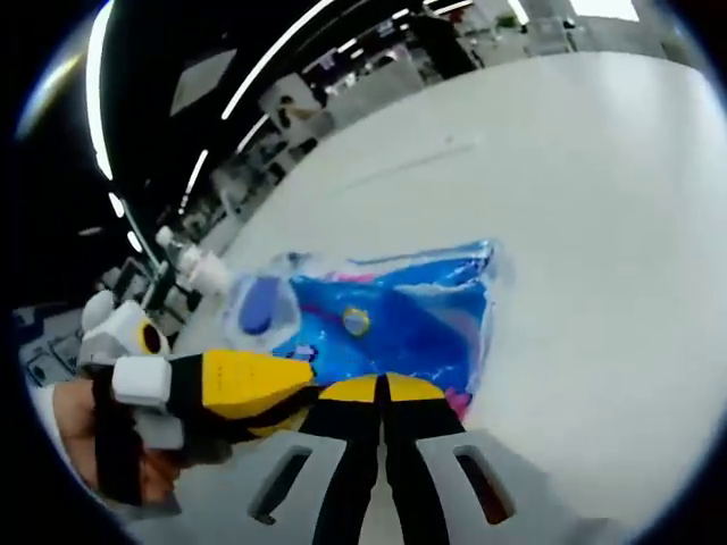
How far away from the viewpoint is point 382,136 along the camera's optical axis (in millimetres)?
446

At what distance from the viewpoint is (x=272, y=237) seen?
421 mm

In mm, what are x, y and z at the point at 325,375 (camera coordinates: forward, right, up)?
(138, -32, -69)

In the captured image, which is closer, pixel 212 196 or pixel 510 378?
pixel 510 378

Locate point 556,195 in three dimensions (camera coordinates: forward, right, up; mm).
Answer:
(128, 125, 49)

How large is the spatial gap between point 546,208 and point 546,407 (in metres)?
0.121

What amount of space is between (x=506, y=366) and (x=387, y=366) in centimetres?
6.0

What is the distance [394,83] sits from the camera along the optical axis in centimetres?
75.8

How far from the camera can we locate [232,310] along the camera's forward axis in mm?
287

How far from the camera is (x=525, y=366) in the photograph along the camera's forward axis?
0.283 feet

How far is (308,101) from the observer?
2.978m

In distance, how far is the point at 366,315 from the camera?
0.419ft

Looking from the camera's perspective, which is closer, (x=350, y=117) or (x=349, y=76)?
(x=350, y=117)

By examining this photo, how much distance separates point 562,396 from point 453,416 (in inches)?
2.06

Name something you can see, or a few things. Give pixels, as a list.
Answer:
- white table [592, 227]

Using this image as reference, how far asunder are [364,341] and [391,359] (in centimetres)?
2.0

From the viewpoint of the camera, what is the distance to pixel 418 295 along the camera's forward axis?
10.7 centimetres
